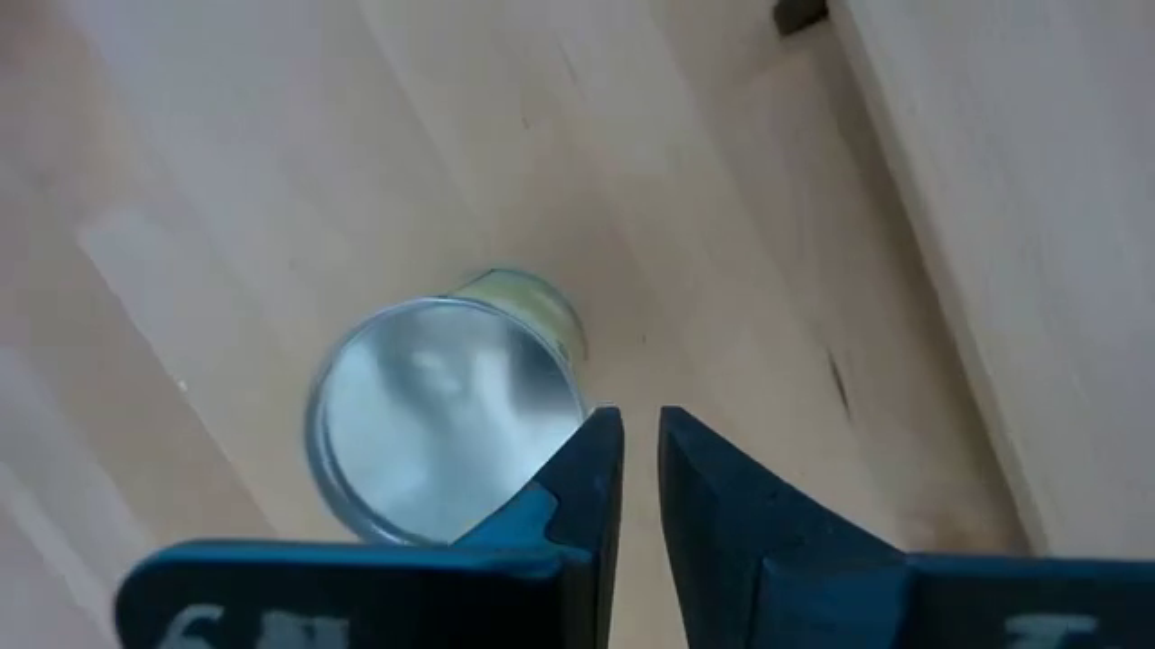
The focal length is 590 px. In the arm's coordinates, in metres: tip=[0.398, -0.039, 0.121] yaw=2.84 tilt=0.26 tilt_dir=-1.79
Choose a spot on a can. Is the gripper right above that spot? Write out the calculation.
Can: pixel (443, 442)
Going straight down, the gripper lands at: (616, 350)
Offset right in the image ≈ -0.050 m
Offset up in the image ≈ -0.015 m
Image right, in the arm's axes = (cos(yaw), sin(yaw)) = (cos(2.84), sin(2.84)) = (-0.955, 0.297)
Image up, in the arm's axes = (-sin(yaw), cos(yaw)) = (-0.297, -0.955)
Move = offset right × image right + offset up × image up = -0.050 × (-0.955, 0.297) + (-0.015) × (-0.297, -0.955) = (0.052, -0.001) m
Target = tip + move = (0.398, -0.039) + (0.052, -0.001) = (0.450, -0.040) m
Length of the move = √(0.052² + (-0.001)²) = 0.052 m
Lined up (within 0.02 m)? 0.052 ≥ 0.02, so no
